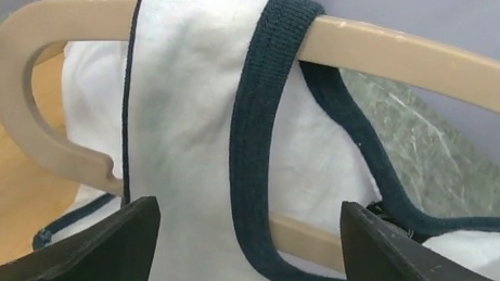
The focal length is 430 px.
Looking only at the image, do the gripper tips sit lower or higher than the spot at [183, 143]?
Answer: Lower
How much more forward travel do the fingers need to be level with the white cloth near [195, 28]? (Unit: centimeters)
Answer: 4.1 centimeters
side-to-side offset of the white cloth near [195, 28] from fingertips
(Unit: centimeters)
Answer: Left by 1.8 centimeters
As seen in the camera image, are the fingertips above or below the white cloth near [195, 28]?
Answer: Below
